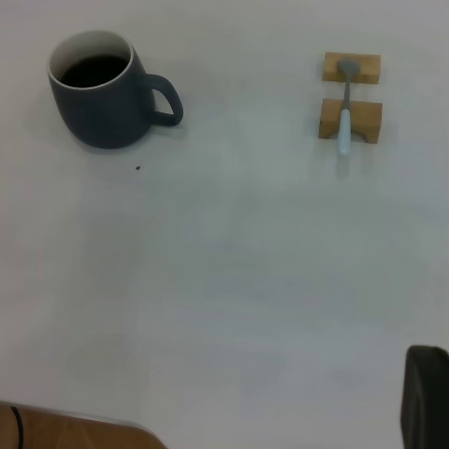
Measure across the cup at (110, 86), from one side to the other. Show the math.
Actual size: about 9.1 cm
Edge pixels: (58, 108), (144, 72)
Size in the image = sqrt((144 - 58)^2 + (108 - 72)^2) = 93 px
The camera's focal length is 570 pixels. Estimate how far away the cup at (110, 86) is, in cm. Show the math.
Distance = focal length * actual size / size in the image = 570 * 9.1 / 93 = 55.8 cm
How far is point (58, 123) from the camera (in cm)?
60.1
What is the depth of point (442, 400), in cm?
9.7
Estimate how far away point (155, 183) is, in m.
0.561
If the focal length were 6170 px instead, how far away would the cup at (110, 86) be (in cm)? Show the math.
Distance = focal length * actual size / size in the image = 6170 * 9.1 / 93 = 603.7 cm
